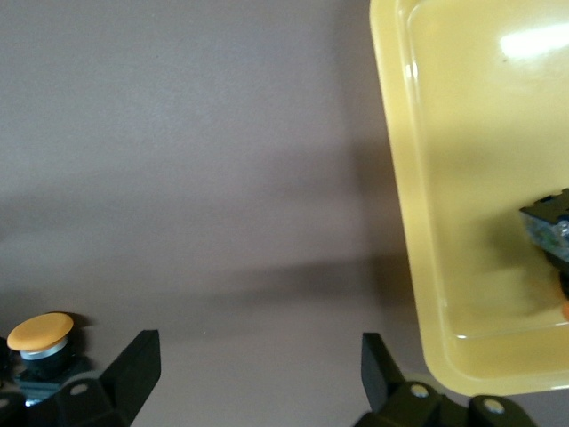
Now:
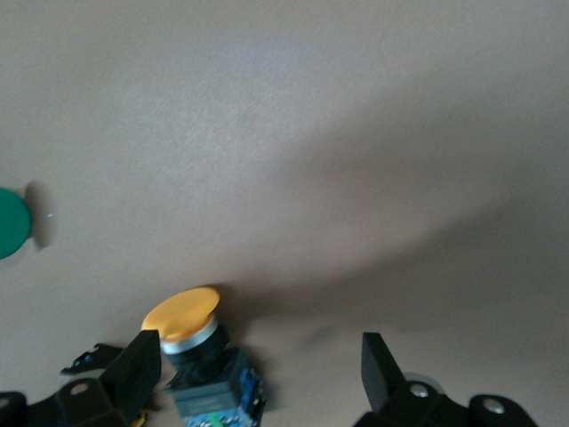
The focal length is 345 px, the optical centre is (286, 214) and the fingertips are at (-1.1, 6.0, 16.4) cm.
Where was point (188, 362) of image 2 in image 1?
[35, 366]
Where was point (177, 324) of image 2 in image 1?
[37, 340]
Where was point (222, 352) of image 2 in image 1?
[65, 362]
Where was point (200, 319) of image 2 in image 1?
[55, 338]
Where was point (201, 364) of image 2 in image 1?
[45, 368]
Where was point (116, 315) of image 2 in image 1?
out of view
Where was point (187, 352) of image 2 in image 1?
[38, 360]
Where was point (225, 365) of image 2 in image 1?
[64, 370]
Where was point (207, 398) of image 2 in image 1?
[43, 391]
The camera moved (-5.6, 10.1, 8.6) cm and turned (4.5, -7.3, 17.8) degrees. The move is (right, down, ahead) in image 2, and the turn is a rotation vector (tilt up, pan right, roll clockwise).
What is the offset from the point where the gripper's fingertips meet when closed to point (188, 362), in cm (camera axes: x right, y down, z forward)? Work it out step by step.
In image 1: (35, 366)
Lens distortion: small
Corrected for the turn = (35, 366) rotated by (-4.5, 7.3, -17.8) degrees = (146, 449)
Parallax in y = 449 - 362 = 87 px
Pixels from centre = 449 - 214 = 235 px
Depth = (focal length * move down - pixels from centre * move ahead) / parallax = (345 * 10.1 - 235 * 8.6) / 87 = (3484.5 - 2021) / 87 = 1463.5 / 87 = 16.8 cm
Right of the camera = (x - centre x) * depth / focal length = (188 - 286) * 16.8 / 345 = -4.8 cm
Down from the camera = (y - centre y) * depth / focal length = (362 - 214) * 16.8 / 345 = 7.2 cm
Offset = (right, down, depth) - fingertips = (-4.8, 7.2, 16.8) - (-1.1, 6.0, 16.4) = (-3.7, 1.2, 0.4) cm
Would closing now pinch that exact spot? maybe
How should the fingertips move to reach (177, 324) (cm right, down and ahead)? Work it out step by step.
In image 1: (37, 340)
Lens distortion: small
Corrected for the turn = (37, 340) rotated by (-4.5, 7.3, -17.8) degrees = (141, 423)
Parallax in y = 423 - 324 = 99 px
Pixels from centre = 423 - 214 = 209 px
Depth = (focal length * move down - pixels from centre * move ahead) / parallax = (345 * 10.1 - 209 * 8.6) / 99 = (3484.5 - 1797.4) / 99 = 1687.1 / 99 = 17.0 cm
Right of the camera = (x - centre x) * depth / focal length = (177 - 286) * 17.0 / 345 = -5.4 cm
Down from the camera = (y - centre y) * depth / focal length = (324 - 214) * 17.0 / 345 = 5.4 cm
Offset = (right, down, depth) - fingertips = (-5.4, 5.4, 17.0) - (-1.1, 6.0, 16.4) = (-4.3, -0.6, 0.6) cm
Would closing now pinch that exact spot? maybe
